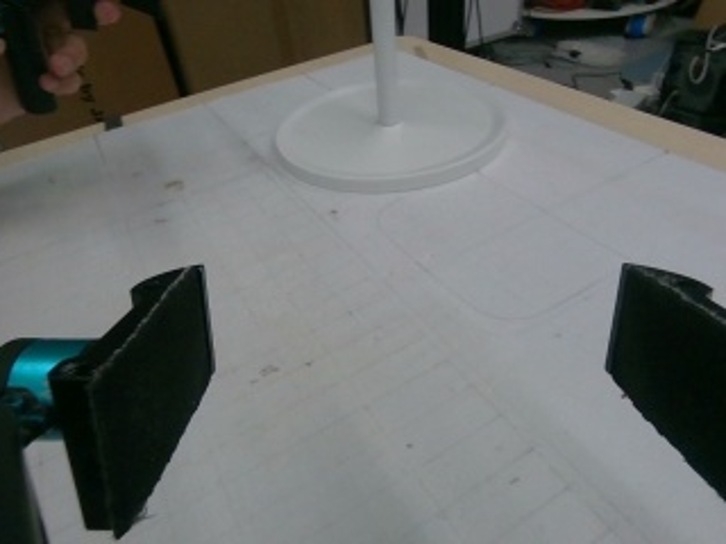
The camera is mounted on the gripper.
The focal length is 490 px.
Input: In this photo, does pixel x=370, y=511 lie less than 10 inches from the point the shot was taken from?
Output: Yes.
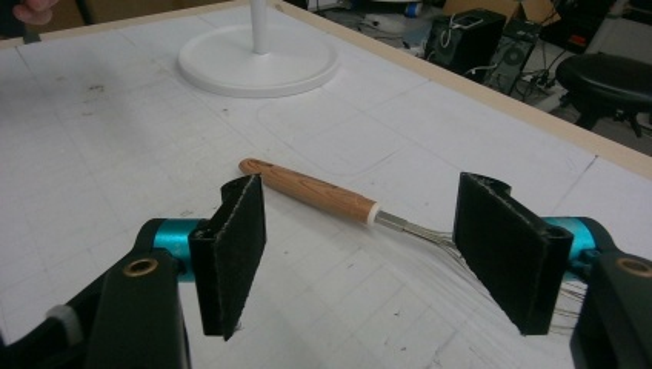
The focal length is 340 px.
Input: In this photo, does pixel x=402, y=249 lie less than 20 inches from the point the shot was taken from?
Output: Yes.
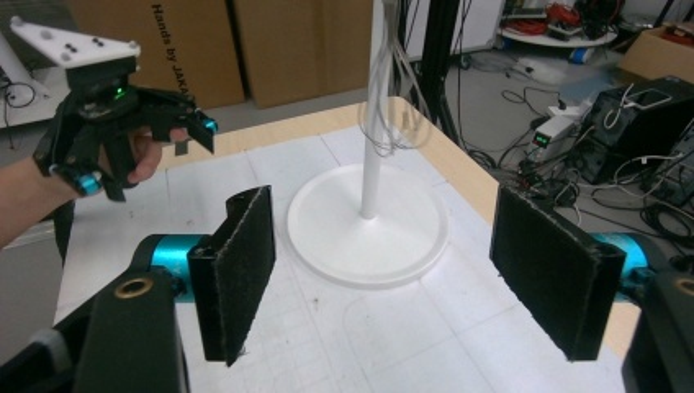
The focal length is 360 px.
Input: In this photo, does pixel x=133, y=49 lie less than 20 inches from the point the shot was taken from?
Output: Yes.
